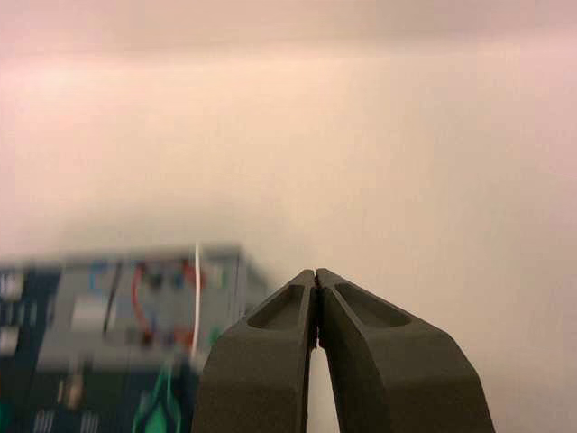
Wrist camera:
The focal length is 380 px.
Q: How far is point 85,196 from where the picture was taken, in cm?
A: About 55.8 cm.
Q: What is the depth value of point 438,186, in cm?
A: About 46.2 cm.
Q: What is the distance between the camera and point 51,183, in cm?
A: About 58.1 cm.
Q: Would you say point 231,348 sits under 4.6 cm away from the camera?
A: No.
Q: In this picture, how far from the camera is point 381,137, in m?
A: About 0.510 m.
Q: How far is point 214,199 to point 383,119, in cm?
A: About 25.4 cm.
